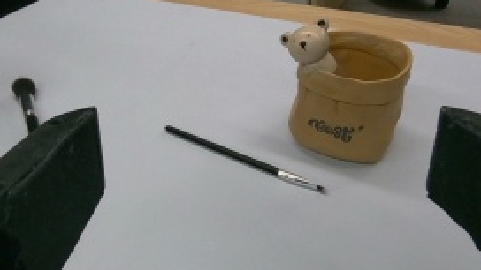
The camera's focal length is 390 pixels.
the tan pouch physical width	3 in
sensor-to-tan pouch distance	10 in
the small pale figurine depth from viewpoint	10 in
